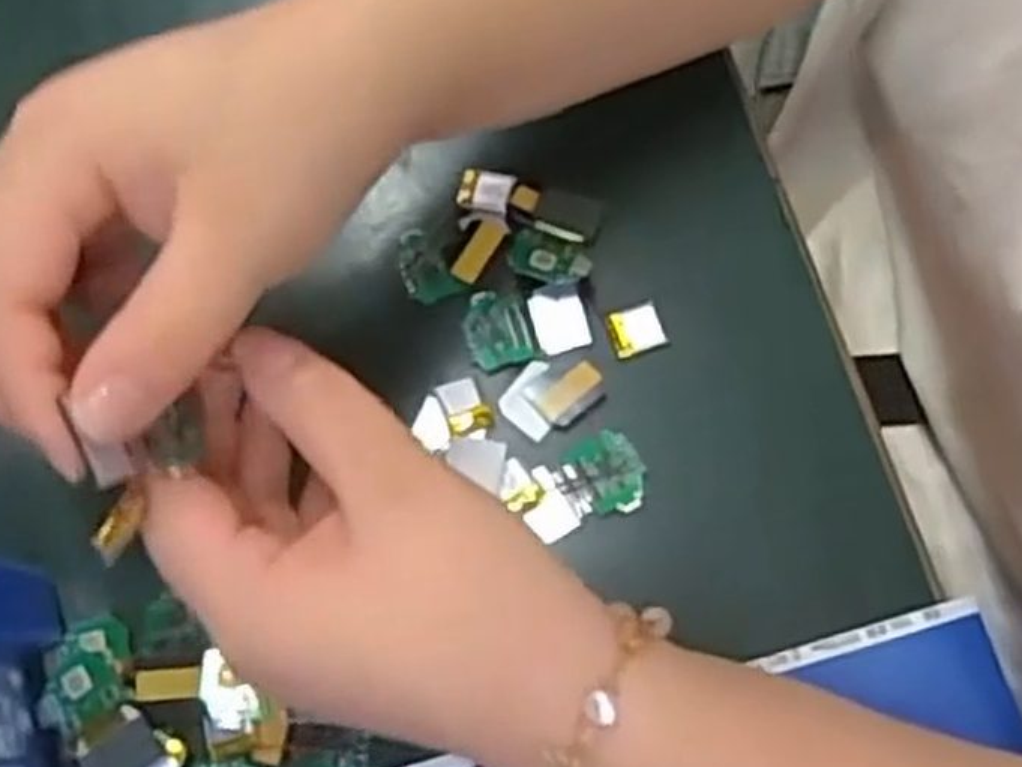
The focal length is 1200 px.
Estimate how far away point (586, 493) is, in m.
0.361
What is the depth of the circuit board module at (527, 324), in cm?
38.0
